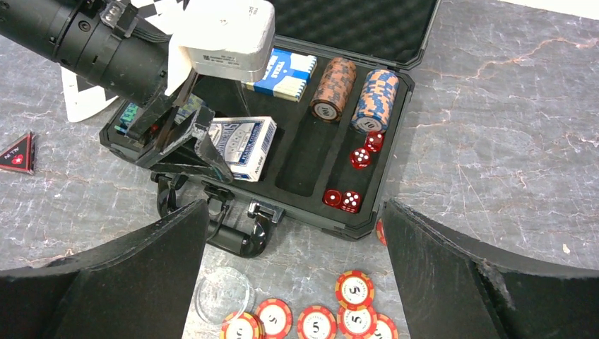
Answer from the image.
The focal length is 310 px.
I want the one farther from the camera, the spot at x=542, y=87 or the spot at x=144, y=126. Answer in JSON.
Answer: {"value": "spot at x=542, y=87"}
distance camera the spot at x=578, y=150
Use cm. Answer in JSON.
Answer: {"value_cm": 37.0}
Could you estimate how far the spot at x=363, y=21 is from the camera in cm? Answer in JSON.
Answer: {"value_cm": 38.6}
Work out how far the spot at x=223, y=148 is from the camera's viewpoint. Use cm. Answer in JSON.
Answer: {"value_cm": 30.5}
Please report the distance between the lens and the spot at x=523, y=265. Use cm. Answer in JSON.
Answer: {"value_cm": 6.8}
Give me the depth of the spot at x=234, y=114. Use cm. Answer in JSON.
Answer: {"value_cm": 31.9}
